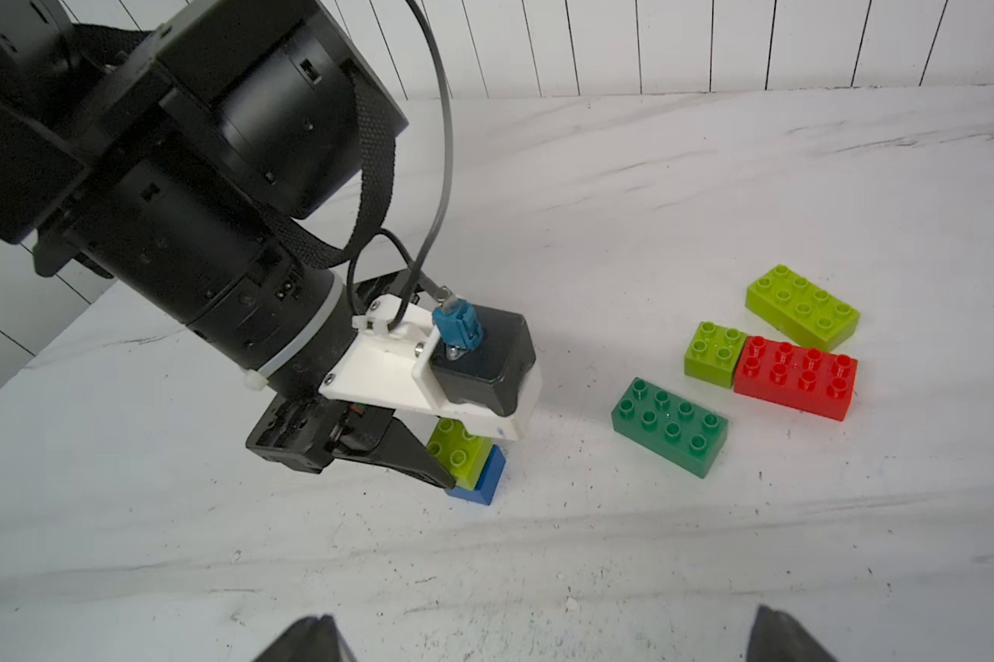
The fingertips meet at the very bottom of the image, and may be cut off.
[request] How far must I push the gripper forward so the fingertips line up with the lime brick at (790, 301)?
[reply] Around 26.4 cm to go.
[request] Is the lime brick at (790, 301) located at the right of the gripper, in this picture?
[reply] Yes
